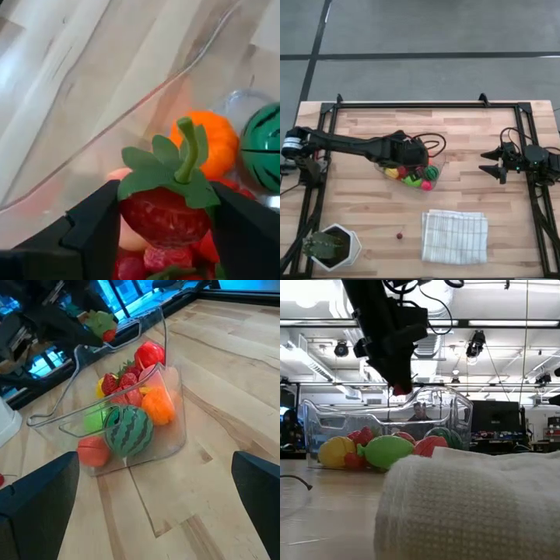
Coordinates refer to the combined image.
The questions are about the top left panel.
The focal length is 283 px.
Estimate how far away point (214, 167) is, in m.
0.195
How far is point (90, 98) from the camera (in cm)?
27.5
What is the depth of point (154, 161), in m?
0.103
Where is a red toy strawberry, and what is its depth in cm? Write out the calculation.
Position in the image: (164, 212)
Opposite edges: (118, 194), (204, 177)
Size in pixels = √((204 − 118)² + (194 − 177)²) = 88 px
Physical size ≈ 3.0 cm
Depth = focal length × physical size ÷ size in pixels = 283 × 3.0 ÷ 88 = 9.6 cm
